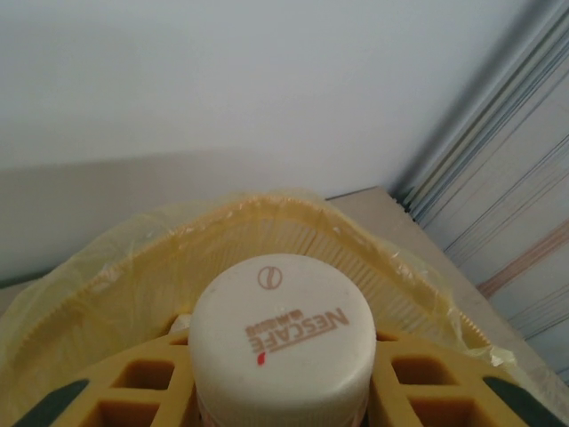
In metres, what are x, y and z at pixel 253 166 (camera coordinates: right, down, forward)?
(-0.044, -0.071, 0.558)

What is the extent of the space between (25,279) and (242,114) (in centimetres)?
38.2

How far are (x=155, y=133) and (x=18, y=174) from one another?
0.15 meters

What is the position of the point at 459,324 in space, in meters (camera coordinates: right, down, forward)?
(0.122, 0.077, 0.234)

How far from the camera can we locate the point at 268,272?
0.234 ft

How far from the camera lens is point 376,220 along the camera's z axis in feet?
2.51

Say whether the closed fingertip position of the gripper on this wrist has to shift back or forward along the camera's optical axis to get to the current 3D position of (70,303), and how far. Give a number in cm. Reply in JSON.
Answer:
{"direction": "forward", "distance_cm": 7.2}

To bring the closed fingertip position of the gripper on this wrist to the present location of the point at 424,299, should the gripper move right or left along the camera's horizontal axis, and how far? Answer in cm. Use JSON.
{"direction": "right", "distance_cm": 10.3}

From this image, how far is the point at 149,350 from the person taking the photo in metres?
0.07

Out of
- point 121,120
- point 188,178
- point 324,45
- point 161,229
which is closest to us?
point 161,229

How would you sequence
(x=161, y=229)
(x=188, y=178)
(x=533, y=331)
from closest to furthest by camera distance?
(x=161, y=229), (x=188, y=178), (x=533, y=331)

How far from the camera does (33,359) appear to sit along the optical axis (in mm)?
153

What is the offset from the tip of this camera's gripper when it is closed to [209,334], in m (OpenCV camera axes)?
(-0.013, -0.013, -0.034)

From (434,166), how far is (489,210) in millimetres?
151

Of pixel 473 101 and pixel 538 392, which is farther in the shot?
pixel 473 101

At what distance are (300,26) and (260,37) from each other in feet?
0.17

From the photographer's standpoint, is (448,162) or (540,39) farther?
(448,162)

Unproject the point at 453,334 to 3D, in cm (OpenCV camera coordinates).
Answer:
(11.8, 8.4, 23.4)

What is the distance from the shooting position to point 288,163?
0.60m

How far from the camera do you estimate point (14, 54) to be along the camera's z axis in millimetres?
287

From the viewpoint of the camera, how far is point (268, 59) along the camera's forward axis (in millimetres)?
418

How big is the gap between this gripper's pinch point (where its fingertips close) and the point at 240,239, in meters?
0.18

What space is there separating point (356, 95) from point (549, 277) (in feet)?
1.72

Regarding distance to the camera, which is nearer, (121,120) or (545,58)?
(121,120)

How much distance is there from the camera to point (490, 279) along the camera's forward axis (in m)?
0.76

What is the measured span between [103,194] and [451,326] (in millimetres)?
417

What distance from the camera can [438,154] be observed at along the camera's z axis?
793 millimetres
